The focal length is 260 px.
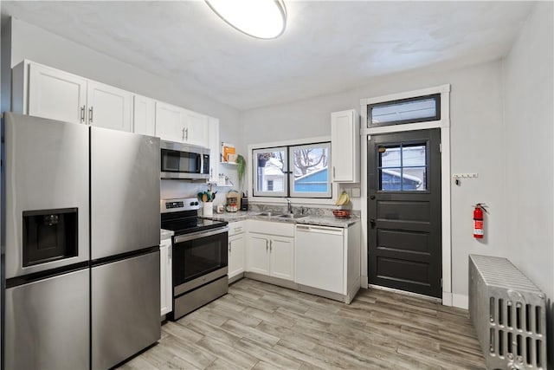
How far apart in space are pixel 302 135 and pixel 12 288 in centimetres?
340

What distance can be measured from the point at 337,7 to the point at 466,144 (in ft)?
6.82

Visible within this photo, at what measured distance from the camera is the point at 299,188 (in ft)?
13.0

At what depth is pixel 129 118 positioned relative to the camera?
100 inches

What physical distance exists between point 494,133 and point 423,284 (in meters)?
1.85

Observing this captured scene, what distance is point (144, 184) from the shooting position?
2055 millimetres

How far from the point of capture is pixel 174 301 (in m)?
2.51

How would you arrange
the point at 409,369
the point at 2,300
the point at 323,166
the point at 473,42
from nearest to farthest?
the point at 2,300 → the point at 409,369 → the point at 473,42 → the point at 323,166

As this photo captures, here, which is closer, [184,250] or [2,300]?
[2,300]

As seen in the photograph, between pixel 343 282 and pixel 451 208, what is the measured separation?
148 centimetres

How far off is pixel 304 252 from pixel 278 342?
116 cm

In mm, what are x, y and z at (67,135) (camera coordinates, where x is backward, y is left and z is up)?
(-1644, 1346, 318)

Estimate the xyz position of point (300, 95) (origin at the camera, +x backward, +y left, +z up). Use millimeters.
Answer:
(-3775, -352, 1318)

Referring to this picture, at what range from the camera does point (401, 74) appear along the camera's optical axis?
3.02 meters

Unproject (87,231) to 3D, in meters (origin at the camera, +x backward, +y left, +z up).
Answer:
(-1.73, 1.28, -0.32)

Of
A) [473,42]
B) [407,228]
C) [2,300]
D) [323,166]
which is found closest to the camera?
[2,300]

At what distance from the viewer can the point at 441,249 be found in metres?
2.93

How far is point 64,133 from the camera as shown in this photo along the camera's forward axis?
5.34 feet

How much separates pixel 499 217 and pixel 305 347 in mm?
2386

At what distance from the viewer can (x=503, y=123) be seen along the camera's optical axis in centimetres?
265

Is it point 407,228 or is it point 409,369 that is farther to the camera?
point 407,228

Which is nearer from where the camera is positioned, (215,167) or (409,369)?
(409,369)

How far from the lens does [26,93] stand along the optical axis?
1877 mm
